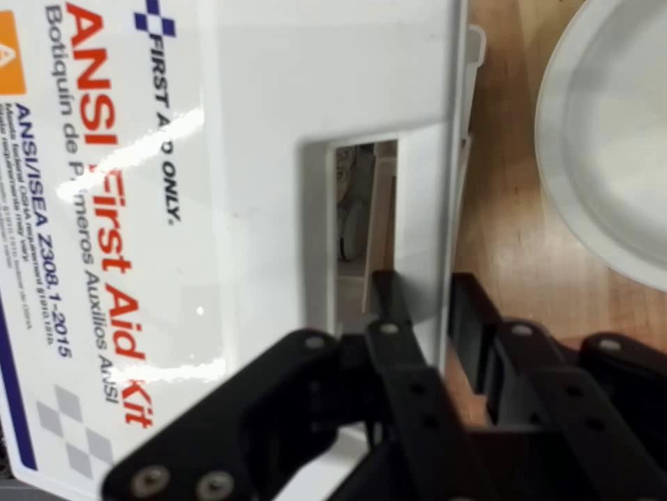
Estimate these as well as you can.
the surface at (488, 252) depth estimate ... 274 mm
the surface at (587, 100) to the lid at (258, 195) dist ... 158 mm
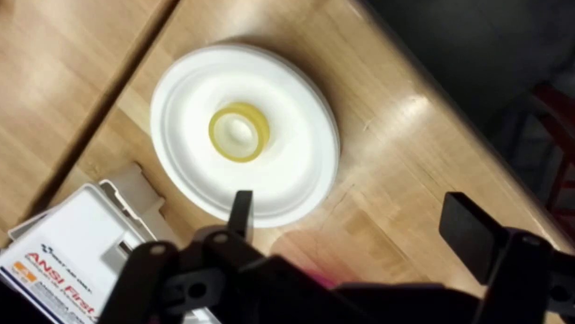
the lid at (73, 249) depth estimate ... 325 mm
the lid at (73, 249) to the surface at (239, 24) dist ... 260 mm
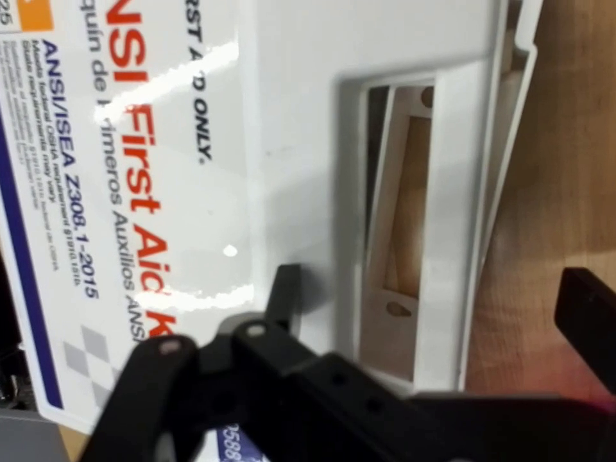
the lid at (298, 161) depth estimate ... 150 mm
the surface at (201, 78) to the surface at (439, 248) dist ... 95 mm
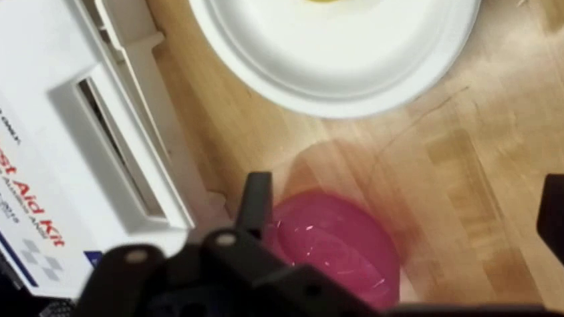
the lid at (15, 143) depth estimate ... 340 mm
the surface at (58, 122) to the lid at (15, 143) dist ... 49 mm
